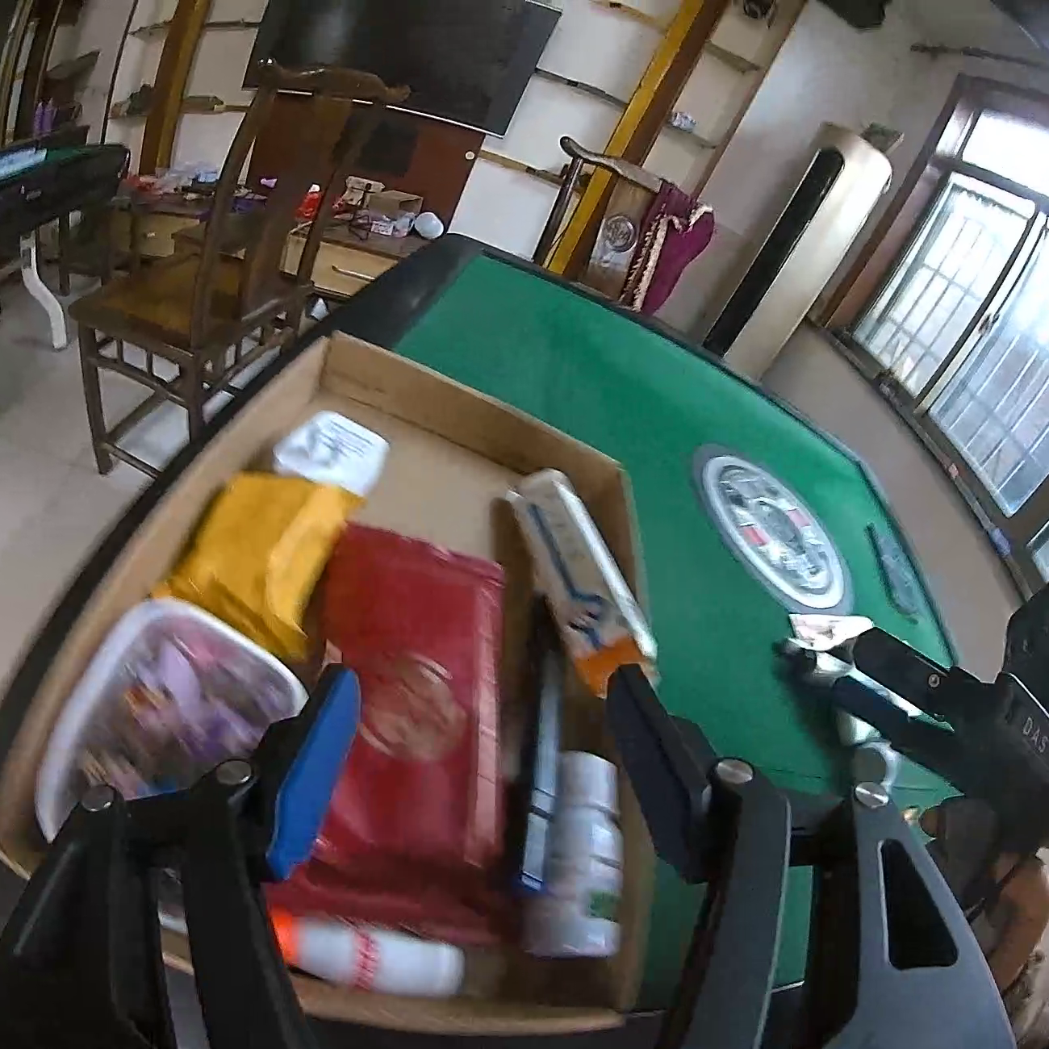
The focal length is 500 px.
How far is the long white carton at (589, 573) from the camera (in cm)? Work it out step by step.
Physical size ≈ 3.9 cm
Edges: (543, 596), (616, 561)
Size in the image = √((616 - 543)² + (596 - 561)²) = 81 px
Distance from the camera = focal length · physical size / size in the image = 500 · 3.9 / 81 = 24.1 cm
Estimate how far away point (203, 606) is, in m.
0.167
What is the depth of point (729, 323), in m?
1.790
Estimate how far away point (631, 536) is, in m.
0.268
